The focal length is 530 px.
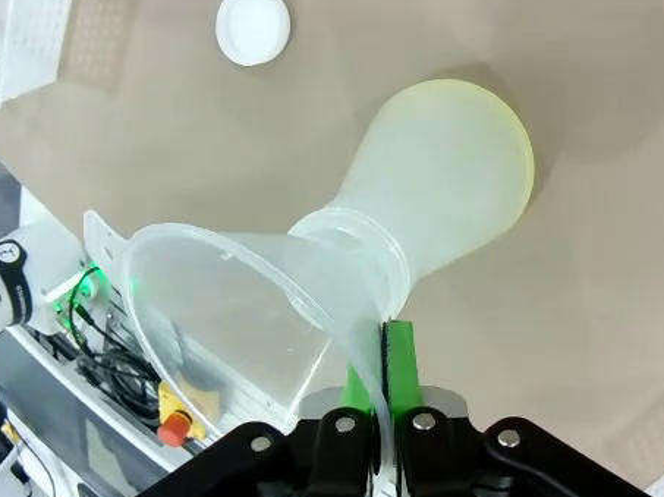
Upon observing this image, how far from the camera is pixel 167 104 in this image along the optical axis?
39.6cm

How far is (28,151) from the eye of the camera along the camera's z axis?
1.668 feet

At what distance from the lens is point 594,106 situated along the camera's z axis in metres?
0.265

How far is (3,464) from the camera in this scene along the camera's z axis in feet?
3.348

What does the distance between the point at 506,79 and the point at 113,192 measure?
13.98 inches

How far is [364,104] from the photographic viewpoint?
32.6 cm

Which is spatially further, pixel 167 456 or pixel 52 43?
pixel 167 456

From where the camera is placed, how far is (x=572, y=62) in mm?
261

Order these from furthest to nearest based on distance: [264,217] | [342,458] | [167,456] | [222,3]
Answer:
[167,456], [264,217], [222,3], [342,458]

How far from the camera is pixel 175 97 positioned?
1.278ft

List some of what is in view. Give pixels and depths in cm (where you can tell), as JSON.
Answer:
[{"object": "thin funnel wall", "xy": [241, 310], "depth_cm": 16.3}, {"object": "flask", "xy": [443, 188]}]

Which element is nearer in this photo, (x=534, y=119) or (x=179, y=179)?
(x=534, y=119)

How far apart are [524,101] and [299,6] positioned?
0.509 ft

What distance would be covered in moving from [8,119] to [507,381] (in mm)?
566

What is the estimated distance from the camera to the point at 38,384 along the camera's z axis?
0.890m

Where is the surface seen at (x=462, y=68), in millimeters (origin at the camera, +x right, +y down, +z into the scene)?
(76, -105, 291)

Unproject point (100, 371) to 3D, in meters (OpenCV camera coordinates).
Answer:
(-0.377, 0.202, 0.793)

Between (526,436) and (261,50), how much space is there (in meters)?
0.307
